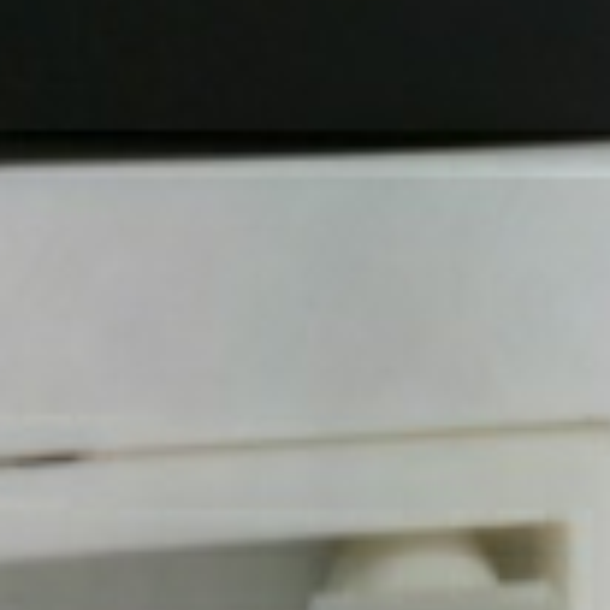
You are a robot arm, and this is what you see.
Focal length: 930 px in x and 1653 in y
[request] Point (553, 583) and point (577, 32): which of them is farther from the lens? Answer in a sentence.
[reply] Point (577, 32) is the farther one.
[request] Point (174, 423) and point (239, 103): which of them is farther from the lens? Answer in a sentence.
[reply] Point (239, 103) is the farther one.
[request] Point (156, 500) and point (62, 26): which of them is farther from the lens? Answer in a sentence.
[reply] Point (62, 26) is the farther one.
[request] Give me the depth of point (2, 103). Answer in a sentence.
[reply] It's roughly 5.8 inches from the lens.
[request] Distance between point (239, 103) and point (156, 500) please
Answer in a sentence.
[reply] They're about 1.7 inches apart.
